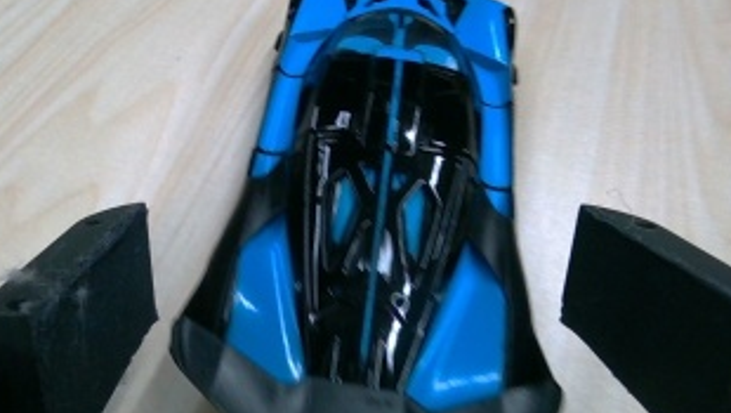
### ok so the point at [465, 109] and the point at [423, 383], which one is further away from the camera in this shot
The point at [465, 109].

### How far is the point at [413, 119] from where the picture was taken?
116mm.

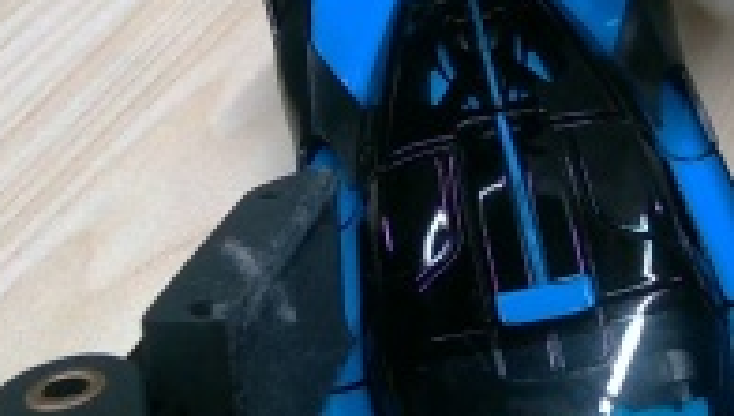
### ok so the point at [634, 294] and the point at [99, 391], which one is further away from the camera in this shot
The point at [634, 294].

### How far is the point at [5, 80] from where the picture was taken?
187mm.

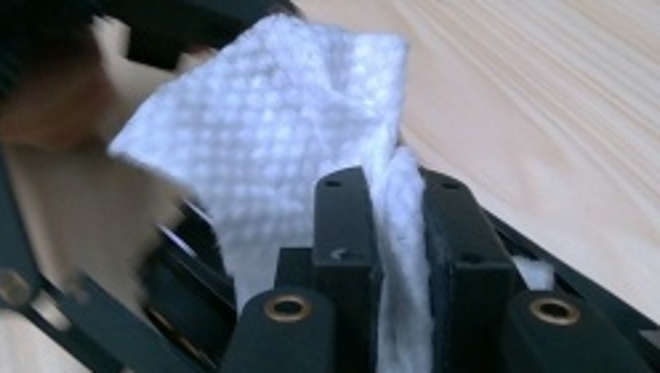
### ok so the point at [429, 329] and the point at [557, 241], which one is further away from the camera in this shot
The point at [557, 241].

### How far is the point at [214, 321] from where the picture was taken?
116mm.

